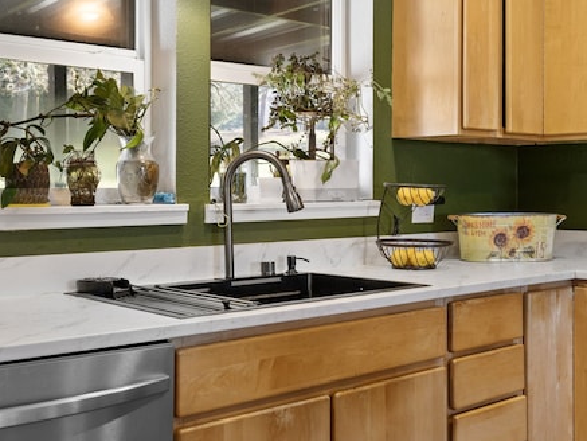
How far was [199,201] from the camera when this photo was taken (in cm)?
260

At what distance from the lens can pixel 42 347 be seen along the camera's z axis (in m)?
1.55

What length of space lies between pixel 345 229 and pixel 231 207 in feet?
2.11

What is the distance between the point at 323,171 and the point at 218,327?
4.08 feet

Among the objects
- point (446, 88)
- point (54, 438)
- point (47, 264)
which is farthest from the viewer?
point (446, 88)

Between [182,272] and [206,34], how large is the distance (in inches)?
30.4

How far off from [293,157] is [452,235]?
0.89 meters

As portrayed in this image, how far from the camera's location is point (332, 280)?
2.66 meters

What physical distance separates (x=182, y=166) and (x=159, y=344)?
950mm

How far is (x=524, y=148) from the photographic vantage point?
374 centimetres

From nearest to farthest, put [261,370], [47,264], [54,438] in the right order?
[54,438]
[261,370]
[47,264]

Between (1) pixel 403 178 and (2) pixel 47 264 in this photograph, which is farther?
(1) pixel 403 178

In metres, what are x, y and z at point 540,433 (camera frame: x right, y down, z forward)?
(0.84, 0.72, 2.73)

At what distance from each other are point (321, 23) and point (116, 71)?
3.18ft

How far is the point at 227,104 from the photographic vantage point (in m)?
2.86

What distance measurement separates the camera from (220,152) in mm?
2704

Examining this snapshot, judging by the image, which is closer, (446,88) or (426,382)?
(426,382)

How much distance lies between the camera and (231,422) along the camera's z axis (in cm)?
183

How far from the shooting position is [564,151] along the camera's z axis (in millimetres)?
3578

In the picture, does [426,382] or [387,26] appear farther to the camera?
[387,26]

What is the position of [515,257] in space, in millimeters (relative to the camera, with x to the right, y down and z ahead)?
(854, 142, 3091)

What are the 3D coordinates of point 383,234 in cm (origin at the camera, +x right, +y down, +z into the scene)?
(35, 6, 316)

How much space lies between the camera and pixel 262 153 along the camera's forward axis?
2.42m
